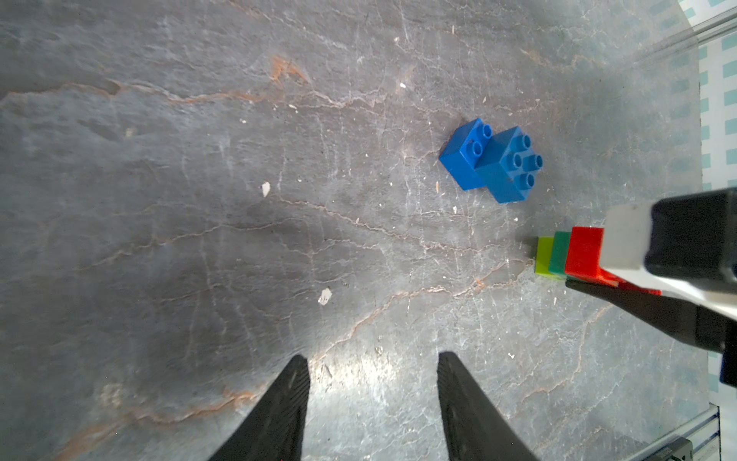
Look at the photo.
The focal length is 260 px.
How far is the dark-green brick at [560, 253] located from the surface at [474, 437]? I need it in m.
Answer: ~0.187 metres
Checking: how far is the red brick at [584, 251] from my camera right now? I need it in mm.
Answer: ~177 millimetres
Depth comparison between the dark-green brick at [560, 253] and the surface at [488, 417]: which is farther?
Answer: the dark-green brick at [560, 253]
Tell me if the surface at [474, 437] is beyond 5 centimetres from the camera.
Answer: yep
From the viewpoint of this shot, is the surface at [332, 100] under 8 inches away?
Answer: yep
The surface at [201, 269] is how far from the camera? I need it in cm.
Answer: ~11.2 centimetres
